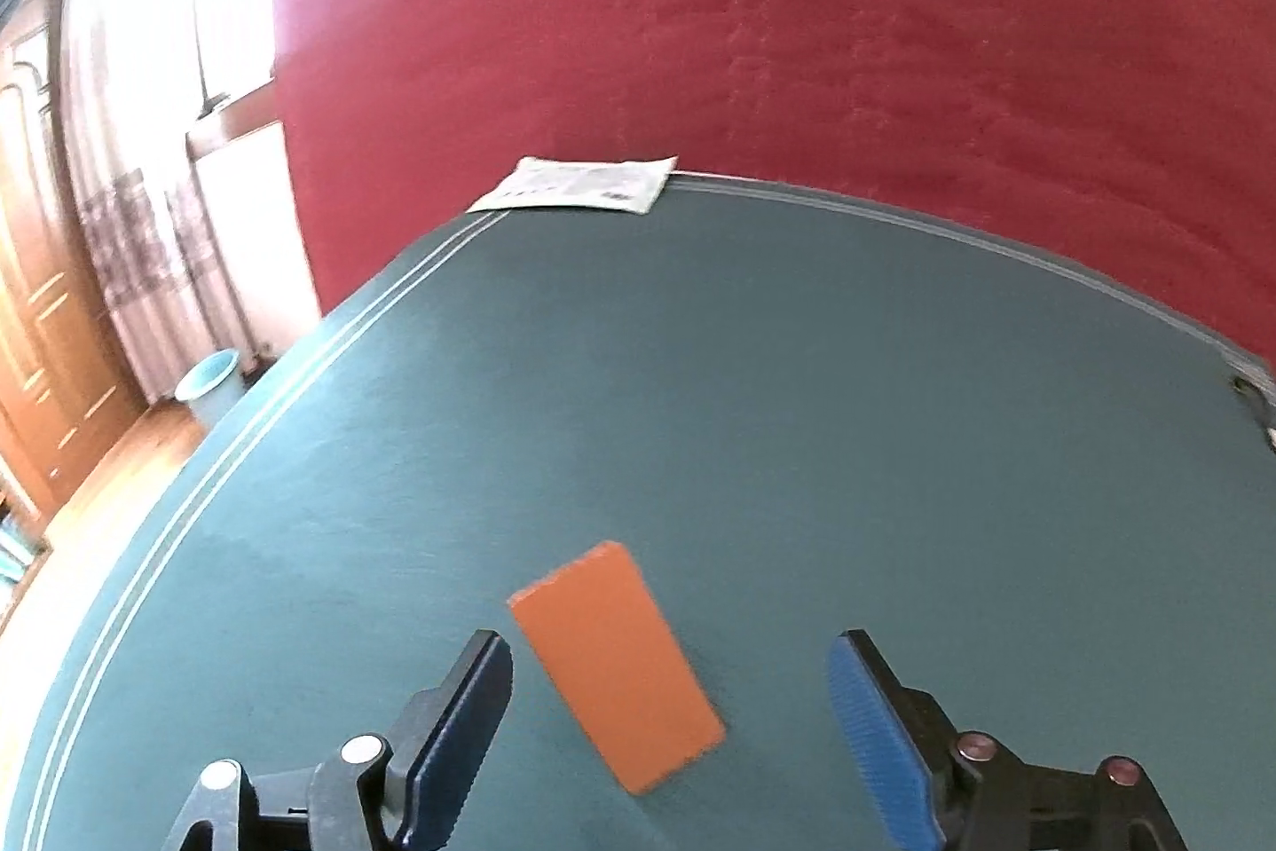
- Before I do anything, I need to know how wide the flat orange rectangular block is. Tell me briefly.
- 29 millimeters or so.
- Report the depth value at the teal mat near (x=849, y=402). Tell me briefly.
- 215 millimeters, roughly.
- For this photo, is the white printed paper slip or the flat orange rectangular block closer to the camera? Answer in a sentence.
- The flat orange rectangular block is closer.
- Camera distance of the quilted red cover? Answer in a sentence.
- It's roughly 318 millimeters from the lens.
